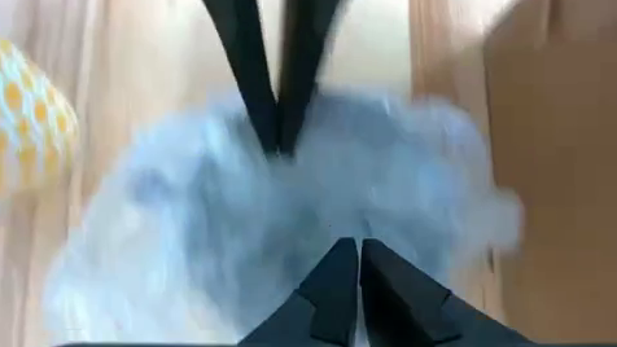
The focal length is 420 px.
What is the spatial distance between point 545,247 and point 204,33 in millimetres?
195

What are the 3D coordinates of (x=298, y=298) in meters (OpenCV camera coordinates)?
(-0.002, 0.021, 0.071)

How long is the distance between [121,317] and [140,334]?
0.012m

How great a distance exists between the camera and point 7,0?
0.715 feet

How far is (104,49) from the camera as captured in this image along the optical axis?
0.217m

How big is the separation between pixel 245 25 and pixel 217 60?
0.114m

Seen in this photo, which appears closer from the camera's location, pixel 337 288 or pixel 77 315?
pixel 337 288

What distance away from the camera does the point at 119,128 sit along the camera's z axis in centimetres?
21.3

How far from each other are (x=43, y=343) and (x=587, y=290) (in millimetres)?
246

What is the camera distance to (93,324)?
19.1 cm

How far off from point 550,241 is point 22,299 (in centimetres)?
24.9

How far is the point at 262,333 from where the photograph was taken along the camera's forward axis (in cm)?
6.0

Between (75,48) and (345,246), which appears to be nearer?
(345,246)

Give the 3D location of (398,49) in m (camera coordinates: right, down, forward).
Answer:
(0.048, -0.065, 0.221)

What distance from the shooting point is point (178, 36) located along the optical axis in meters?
0.218

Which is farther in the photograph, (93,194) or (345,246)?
(93,194)

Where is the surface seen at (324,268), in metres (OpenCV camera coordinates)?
(0.003, 0.019, 0.084)

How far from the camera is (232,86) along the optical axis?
0.216 metres

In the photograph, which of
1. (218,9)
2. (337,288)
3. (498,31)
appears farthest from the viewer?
(498,31)

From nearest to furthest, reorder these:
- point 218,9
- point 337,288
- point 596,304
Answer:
point 337,288
point 218,9
point 596,304

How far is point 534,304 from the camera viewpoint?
193 millimetres

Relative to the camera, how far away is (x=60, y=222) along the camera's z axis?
0.686 ft

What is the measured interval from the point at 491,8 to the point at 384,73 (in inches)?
2.76
